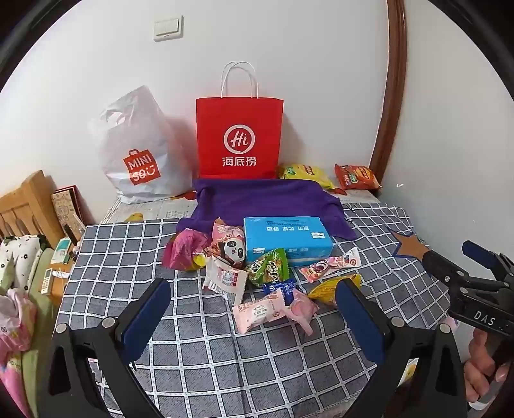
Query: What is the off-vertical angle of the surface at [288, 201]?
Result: 89°.
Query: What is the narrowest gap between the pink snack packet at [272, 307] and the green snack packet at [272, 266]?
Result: 2 centimeters.
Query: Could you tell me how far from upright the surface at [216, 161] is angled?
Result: 1°.
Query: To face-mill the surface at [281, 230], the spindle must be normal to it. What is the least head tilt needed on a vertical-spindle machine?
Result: 5°.
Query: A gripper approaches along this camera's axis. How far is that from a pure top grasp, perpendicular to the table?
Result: 56°.
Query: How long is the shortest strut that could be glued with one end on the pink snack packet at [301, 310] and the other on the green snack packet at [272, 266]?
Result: 3 centimeters.
